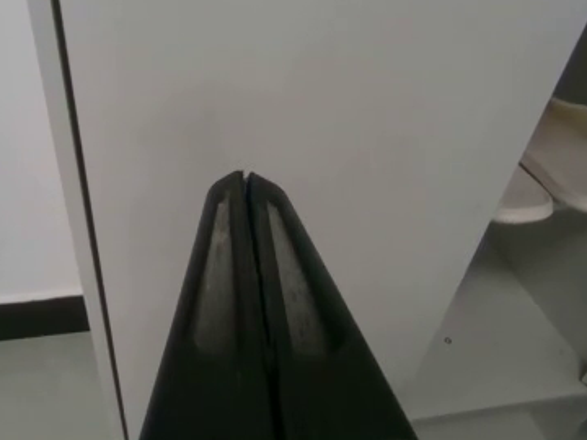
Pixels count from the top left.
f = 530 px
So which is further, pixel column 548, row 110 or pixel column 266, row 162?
pixel column 548, row 110

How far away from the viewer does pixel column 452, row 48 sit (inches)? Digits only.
9.3

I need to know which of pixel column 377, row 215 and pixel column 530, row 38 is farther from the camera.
pixel column 377, row 215

